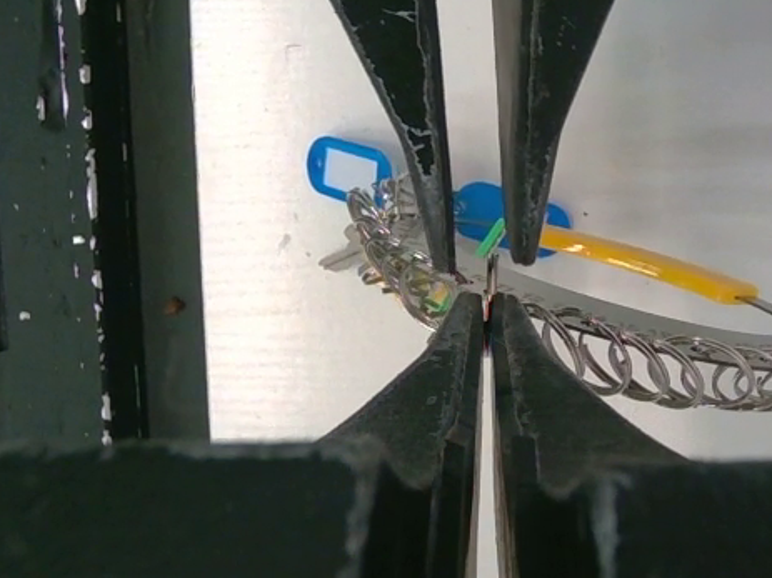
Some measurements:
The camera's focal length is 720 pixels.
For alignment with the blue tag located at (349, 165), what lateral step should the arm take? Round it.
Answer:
left: 0.05 meters
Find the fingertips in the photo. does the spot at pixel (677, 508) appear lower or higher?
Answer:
lower
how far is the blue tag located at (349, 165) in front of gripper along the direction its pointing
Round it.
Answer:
approx. 0.11 meters
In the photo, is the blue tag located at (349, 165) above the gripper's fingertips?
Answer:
yes
